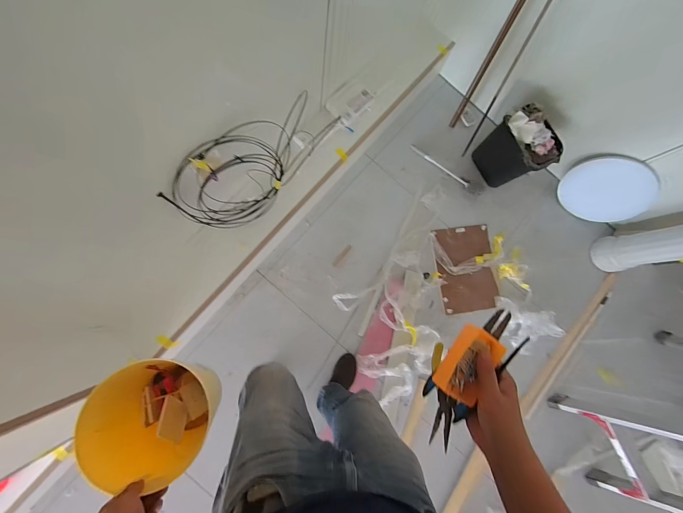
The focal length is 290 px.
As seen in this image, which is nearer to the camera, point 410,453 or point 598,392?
point 410,453

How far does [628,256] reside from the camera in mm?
1222

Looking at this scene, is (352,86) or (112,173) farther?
(352,86)

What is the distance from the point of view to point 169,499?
1.05 metres

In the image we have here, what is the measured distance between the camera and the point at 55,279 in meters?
0.61

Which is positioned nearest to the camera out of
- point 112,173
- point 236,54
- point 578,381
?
point 112,173

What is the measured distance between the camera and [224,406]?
1239mm

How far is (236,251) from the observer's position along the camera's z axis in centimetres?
115.2

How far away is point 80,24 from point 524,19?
4.286 ft

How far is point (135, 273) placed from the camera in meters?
0.80

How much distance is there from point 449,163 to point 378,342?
97.2cm

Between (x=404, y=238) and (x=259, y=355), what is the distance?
0.85 m

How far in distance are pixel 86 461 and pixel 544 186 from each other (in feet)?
5.78

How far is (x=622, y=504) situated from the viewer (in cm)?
112.8

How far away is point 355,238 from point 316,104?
0.59 meters

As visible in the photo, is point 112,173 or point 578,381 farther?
point 578,381

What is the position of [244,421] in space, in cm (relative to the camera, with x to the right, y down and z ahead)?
(-19.6, 33.1, 59.1)

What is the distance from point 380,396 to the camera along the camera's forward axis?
1.28 m

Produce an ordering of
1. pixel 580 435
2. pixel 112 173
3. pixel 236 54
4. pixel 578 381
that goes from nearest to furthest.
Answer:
pixel 112 173, pixel 236 54, pixel 580 435, pixel 578 381

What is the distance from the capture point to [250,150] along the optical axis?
0.88m

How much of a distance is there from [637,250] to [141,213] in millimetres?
1780

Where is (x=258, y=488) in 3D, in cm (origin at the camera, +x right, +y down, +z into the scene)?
(-13.3, 37.2, 47.2)

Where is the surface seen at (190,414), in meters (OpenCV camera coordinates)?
(-0.383, 0.401, 0.745)
